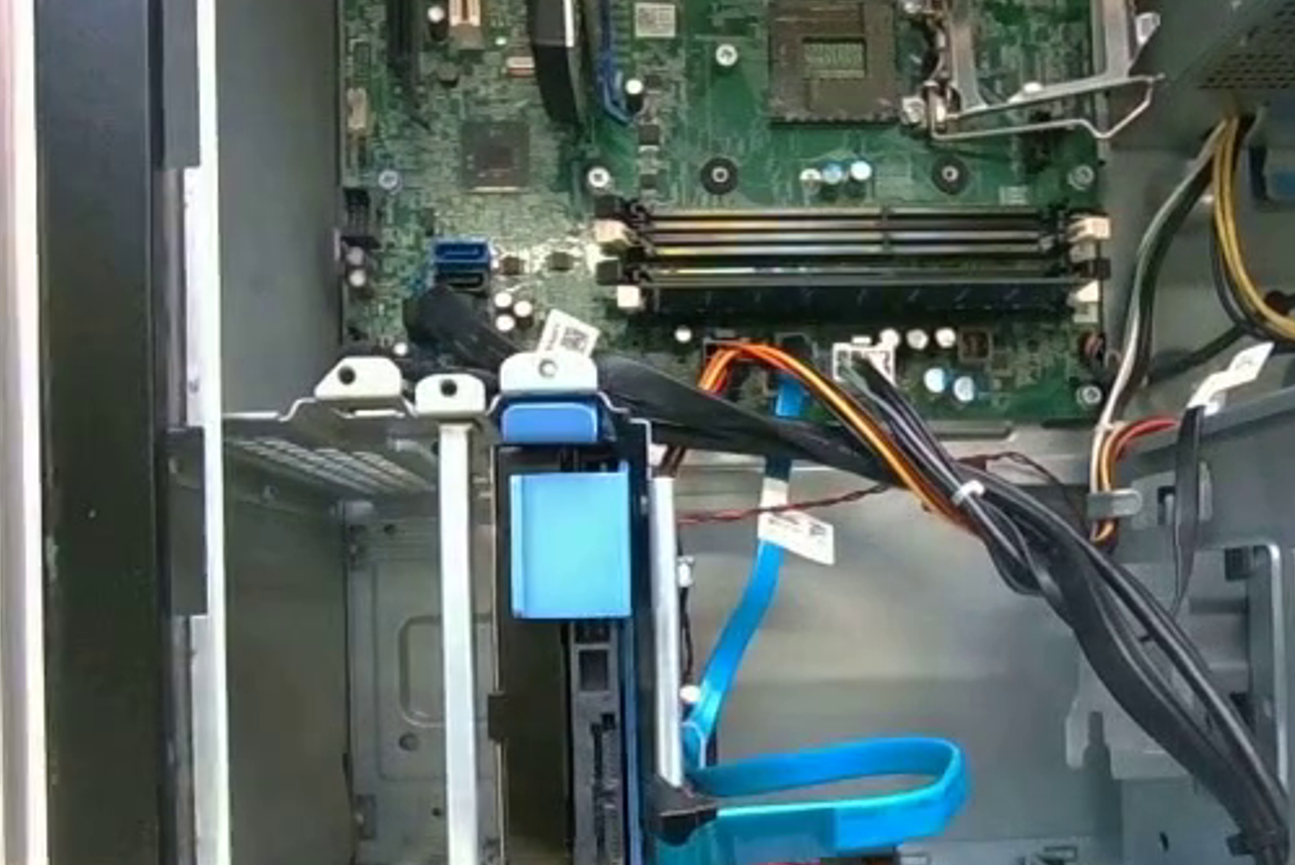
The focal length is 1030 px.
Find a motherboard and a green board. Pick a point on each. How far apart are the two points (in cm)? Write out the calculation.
Motherboard: pixel (657, 149), depth ≈ 32.9 cm
Green board: pixel (691, 9), depth ≈ 33.1 cm
Difference across the image ≈ 4.8 cm
Depth difference = 33.1 - 32.9 = 0.2 cm
Total distance = √(difference across the image² + depth difference²) = √(4.8² + 0.2²) = 4.8 cm
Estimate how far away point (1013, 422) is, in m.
0.335
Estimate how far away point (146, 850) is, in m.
0.166
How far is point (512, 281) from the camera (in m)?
0.325
